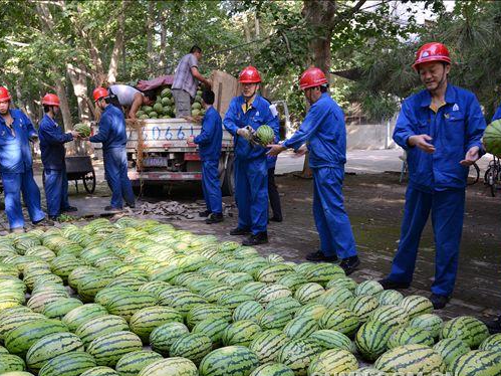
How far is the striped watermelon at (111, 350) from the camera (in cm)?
310.4
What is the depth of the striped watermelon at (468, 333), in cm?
325.2
